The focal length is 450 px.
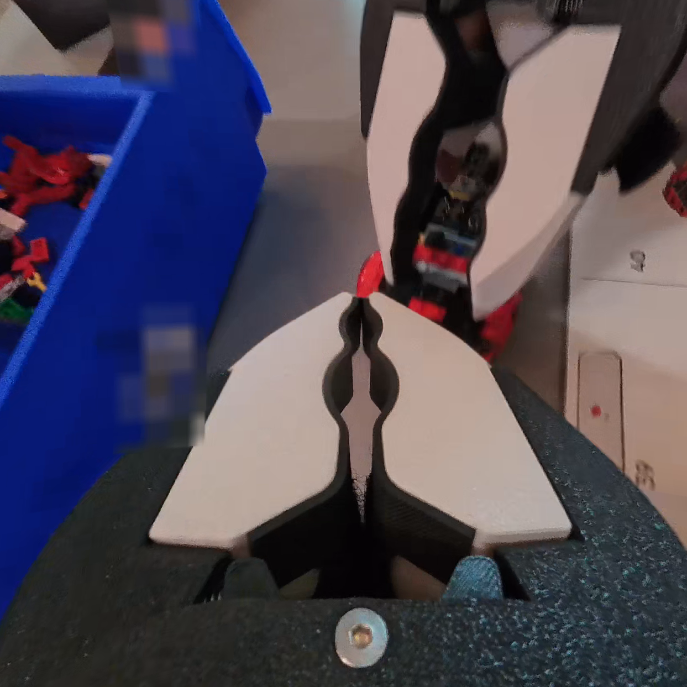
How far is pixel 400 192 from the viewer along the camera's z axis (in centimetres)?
15.9

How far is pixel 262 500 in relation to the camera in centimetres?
7.1

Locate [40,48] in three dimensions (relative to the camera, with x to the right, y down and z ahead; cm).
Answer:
(-25.3, -24.9, 37.8)

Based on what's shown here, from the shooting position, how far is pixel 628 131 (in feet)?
0.364

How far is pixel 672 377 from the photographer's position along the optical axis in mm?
177

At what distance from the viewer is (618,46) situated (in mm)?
106

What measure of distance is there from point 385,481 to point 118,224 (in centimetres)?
12.6

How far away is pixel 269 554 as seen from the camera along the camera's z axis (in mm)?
68

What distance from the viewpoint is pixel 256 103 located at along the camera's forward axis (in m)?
0.229

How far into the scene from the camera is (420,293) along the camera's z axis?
0.192 meters

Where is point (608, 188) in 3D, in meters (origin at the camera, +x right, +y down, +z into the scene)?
(0.132, -0.077, 0.213)

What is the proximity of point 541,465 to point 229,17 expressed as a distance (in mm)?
398

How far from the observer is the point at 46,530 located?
0.483ft

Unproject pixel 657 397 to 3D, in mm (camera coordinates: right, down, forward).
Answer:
(128, 22, 176)
